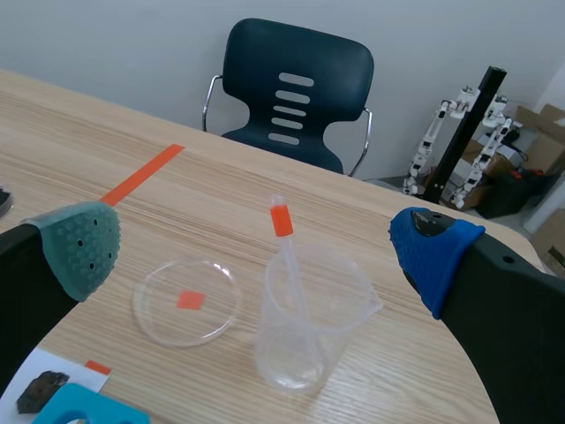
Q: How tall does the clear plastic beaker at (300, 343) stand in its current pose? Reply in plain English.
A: The clear plastic beaker at (300, 343) stands 0.097 m high.
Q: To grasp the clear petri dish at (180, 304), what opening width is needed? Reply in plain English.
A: The clear petri dish at (180, 304) is approximately 0.094 m in width.
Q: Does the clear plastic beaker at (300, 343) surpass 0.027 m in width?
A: yep
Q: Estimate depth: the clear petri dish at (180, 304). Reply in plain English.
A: The estimated depth of the clear petri dish at (180, 304) from the camera is 0.311 m.
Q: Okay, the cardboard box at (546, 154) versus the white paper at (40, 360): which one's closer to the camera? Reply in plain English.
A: For the cardboard box at (546, 154) versus the white paper at (40, 360), closer to the camera is the white paper.
